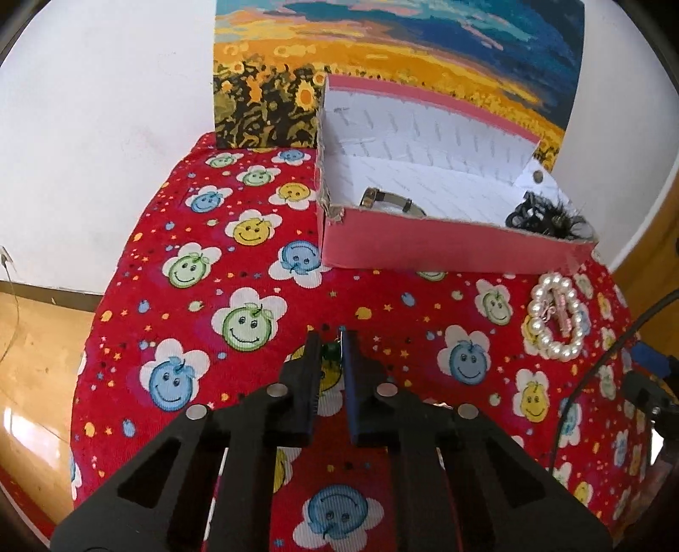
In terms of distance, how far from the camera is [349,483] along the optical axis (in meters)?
0.090

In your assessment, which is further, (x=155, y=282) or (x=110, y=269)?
(x=110, y=269)

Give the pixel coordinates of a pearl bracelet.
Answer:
(554, 316)

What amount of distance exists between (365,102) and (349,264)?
0.177m

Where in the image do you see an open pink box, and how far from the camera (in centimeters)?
[445,250], 15.3 centimeters

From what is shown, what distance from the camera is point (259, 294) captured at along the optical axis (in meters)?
0.149

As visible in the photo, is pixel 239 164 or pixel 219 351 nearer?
pixel 219 351

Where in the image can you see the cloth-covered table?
(203, 297)

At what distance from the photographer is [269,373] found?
121 mm

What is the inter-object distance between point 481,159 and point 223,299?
1.066 feet

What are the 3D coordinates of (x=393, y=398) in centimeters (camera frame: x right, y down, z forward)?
(2.0, 4.0, 7.5)

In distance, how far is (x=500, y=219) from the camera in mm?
227

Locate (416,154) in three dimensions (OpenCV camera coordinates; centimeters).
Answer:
(10.0, -13.6, 27.3)

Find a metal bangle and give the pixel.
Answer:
(393, 201)

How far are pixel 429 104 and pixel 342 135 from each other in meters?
0.101

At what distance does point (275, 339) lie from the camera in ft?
0.436

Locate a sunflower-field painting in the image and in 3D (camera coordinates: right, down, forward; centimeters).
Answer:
(382, 63), at (5.4, -22.3, 21.2)

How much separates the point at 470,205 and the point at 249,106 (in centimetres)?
25.9

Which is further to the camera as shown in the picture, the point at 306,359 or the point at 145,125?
the point at 145,125

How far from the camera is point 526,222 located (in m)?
0.198

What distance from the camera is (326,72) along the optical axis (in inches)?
8.60

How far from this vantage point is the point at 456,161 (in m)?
0.278
